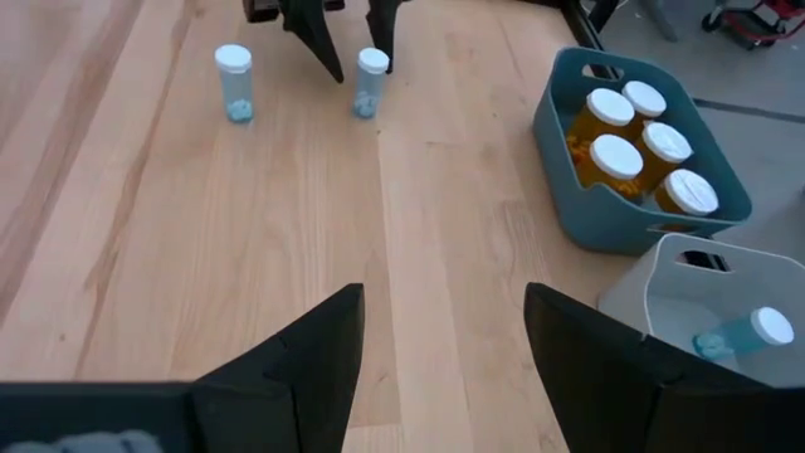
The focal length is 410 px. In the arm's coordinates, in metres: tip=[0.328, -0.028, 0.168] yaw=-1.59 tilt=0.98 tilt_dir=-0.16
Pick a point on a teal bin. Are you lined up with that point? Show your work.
Teal bin: at (608, 224)
Spot straight below the gripper: (361, 418)
Gap right in the picture ≈ 0.183 m
Gap up in the picture ≈ 0.143 m
Picture right, in the arm's axes = (cos(yaw), sin(yaw)) = (cos(-1.59), sin(-1.59)) = (-0.019, -1.000)
Picture up, in the arm's axes = (-sin(yaw), cos(yaw)) = (1.000, -0.019)
Move = gap right × picture right + gap up × picture up = 0.183 × (-0.019, -1.000) + 0.143 × (1.000, -0.019) = (0.140, -0.186) m
New position = tip + move = (0.328, -0.028) + (0.140, -0.186) = (0.468, -0.214) m
Distance to move = √(0.140² + (-0.186)²) = 0.233 m
Lined up (within 0.02 m)? 0.233 ≥ 0.02, so no
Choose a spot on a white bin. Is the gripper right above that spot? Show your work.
White bin: at (674, 297)
Spot straight below the gripper: (361, 418)
Gap right in the picture ≈ 0.271 m
Gap up in the picture ≈ 0.109 m
Picture right, in the arm's axes = (cos(yaw), sin(yaw)) = (cos(-1.59), sin(-1.59)) = (-0.019, -1.000)
Picture up, in the arm's axes = (-sin(yaw), cos(yaw)) = (1.000, -0.019)
Move = gap right × picture right + gap up × picture up = 0.271 × (-0.019, -1.000) + 0.109 × (1.000, -0.019) = (0.104, -0.273) m
New position = tip + move = (0.328, -0.028) + (0.104, -0.273) = (0.432, -0.301) m
Distance to move = √(0.104² + (-0.273)²) = 0.292 m
Lined up (within 0.02 m)? 0.292 ≥ 0.02, so no
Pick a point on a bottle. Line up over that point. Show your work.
Bottle: at (233, 55)
Spot straight below the gripper: (361, 418)
Gap right in the picture ≈ -0.125 m
Gap up in the picture ≈ 0.240 m
Picture right, in the arm's axes = (cos(yaw), sin(yaw)) = (cos(-1.59), sin(-1.59)) = (-0.019, -1.000)
Picture up, in the arm's axes = (-sin(yaw), cos(yaw)) = (1.000, -0.019)
Move = gap right × picture right + gap up × picture up = -0.125 × (-0.019, -1.000) + 0.240 × (1.000, -0.019) = (0.242, 0.120) m
New position = tip + move = (0.328, -0.028) + (0.242, 0.120) = (0.570, 0.092) m
Distance to move = √(0.242² + 0.120²) = 0.270 m
Lined up before moving (within 0.02 m)? 0.270 ≥ 0.02, so no
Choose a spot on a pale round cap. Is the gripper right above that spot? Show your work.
Pale round cap: at (616, 156)
Spot straight below the gripper: (361, 418)
Gap right in the picture ≈ 0.194 m
Gap up in the picture ≈ 0.200 m
Picture right, in the arm's axes = (cos(yaw), sin(yaw)) = (cos(-1.59), sin(-1.59)) = (-0.019, -1.000)
Picture up, in the arm's axes = (-sin(yaw), cos(yaw)) = (1.000, -0.019)
Move = gap right × picture right + gap up × picture up = 0.194 × (-0.019, -1.000) + 0.200 × (1.000, -0.019) = (0.196, -0.198) m
New position = tip + move = (0.328, -0.028) + (0.196, -0.198) = (0.524, -0.226) m
Distance to move = √(0.196² + (-0.198)²) = 0.279 m
Lined up (within 0.02 m)? 0.279 ≥ 0.02, so no
